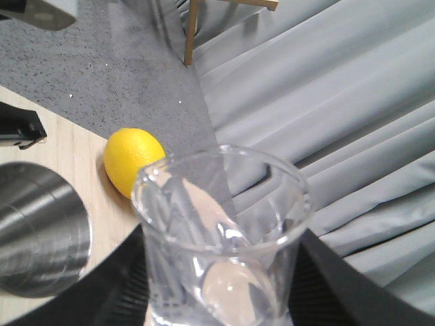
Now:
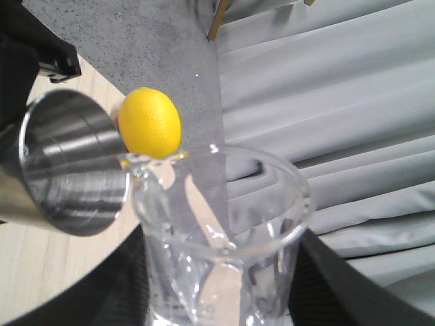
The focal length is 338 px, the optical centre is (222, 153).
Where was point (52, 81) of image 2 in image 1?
[21, 148]
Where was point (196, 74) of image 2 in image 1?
[180, 101]
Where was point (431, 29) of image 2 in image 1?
[395, 4]
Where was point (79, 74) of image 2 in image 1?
[45, 135]
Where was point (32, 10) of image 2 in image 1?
[1, 82]
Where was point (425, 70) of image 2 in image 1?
[400, 45]
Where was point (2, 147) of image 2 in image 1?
moved
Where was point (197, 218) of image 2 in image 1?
moved
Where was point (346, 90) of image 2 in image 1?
[328, 81]
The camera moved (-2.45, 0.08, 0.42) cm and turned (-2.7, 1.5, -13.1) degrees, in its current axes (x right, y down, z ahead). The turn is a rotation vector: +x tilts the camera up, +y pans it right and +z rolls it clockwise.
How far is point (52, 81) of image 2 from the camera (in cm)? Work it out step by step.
Match in image 1: (21, 148)
Lens distortion: small
Without the rotation = (21, 148) rotated by (2.7, -1.5, 13.1) degrees = (16, 85)
Shift in x = 16 - 52 = -36 px
Pixels from centre = 16 - 222 = -206 px
Depth = (focal length * move right - pixels from centre * move ahead) / shift = (338 * (-2.45) - (-206) * 0.42) / (-36) = (-828.1 - (-86.52)) / (-36) = -741.58 / (-36) = 20.6 cm
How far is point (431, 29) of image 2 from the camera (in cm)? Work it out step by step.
Match in image 1: (395, 4)
Lens distortion: small
Without the rotation = (395, 4) rotated by (2.7, -1.5, 13.1) degrees = (418, 30)
Shift in x = 418 - 431 = -13 px
Pixels from centre = 418 - 222 = 196 px
Depth = (focal length * move right - pixels from centre * move ahead) / shift = (338 * (-2.45) - 196 * 0.42) / (-13) = (-828.1 - 82.32) / (-13) = -910.42 / (-13) = 70.0 cm
